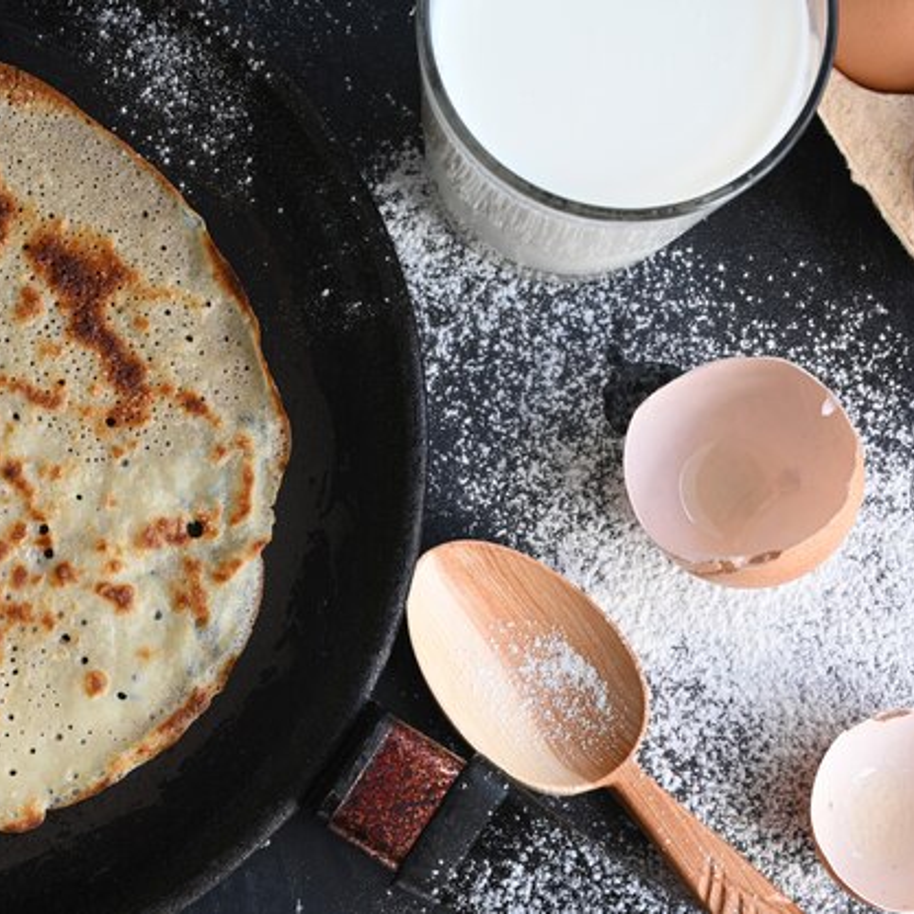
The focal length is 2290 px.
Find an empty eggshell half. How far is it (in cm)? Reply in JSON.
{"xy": [744, 472], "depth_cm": 43.2}
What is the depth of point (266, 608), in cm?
41.2
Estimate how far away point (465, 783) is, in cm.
41.1
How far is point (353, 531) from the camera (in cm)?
41.2
